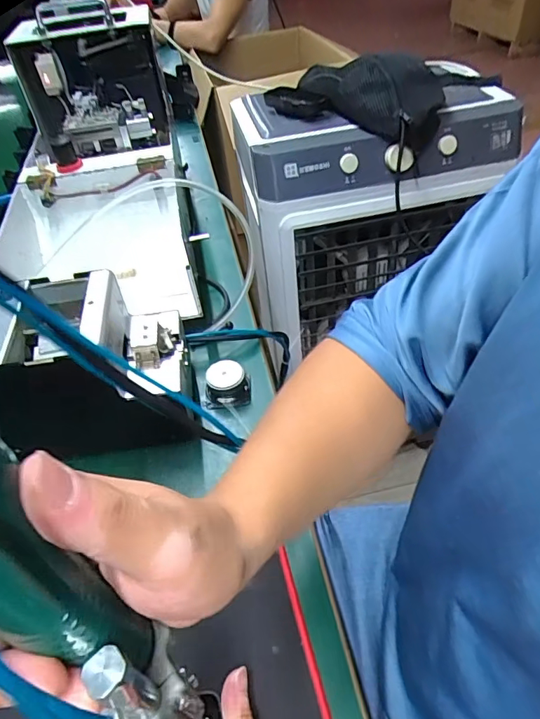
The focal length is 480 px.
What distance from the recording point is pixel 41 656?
0.166 metres

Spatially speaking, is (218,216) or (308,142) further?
(218,216)

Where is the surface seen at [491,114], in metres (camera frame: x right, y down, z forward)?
(0.317, -0.351, 0.690)

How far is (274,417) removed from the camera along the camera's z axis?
0.323m

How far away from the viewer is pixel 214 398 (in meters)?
0.528

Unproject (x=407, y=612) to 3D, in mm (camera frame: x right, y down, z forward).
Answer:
(119, 218, 417)

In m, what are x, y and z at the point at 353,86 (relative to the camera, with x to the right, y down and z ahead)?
(0.118, -0.387, 0.682)

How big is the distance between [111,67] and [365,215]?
1.369 feet

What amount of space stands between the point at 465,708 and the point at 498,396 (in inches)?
8.24

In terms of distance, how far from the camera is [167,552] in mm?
170

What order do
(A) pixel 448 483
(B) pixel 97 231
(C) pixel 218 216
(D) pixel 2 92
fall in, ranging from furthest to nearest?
(D) pixel 2 92, (C) pixel 218 216, (B) pixel 97 231, (A) pixel 448 483

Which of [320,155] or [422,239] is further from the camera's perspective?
[422,239]

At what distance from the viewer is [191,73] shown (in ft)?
3.461

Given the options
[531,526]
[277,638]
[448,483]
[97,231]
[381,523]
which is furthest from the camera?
[97,231]

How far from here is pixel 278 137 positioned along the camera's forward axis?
2.245 feet

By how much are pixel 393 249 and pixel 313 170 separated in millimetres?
196

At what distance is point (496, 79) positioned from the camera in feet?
2.484

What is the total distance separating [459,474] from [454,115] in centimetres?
58.3

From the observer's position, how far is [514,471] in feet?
0.822

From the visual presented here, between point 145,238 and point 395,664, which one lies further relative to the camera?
point 145,238

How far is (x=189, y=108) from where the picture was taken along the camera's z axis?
3.489ft

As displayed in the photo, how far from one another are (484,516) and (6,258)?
56.7cm

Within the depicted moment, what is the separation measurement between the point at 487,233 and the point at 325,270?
485 millimetres
